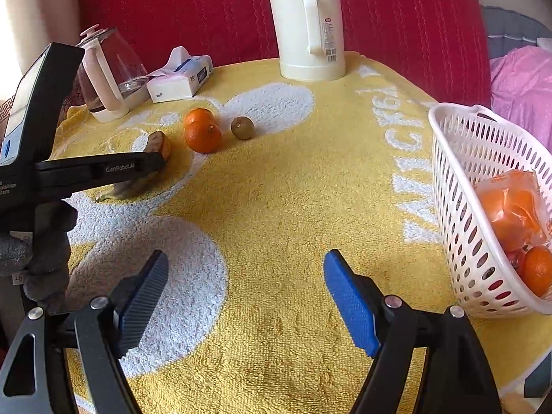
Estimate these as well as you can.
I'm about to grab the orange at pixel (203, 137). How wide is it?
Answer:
41 mm
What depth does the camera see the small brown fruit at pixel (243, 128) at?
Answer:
262 mm
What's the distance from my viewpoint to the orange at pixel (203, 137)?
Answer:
249 mm
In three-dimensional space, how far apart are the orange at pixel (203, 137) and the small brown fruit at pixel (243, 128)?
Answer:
45 mm
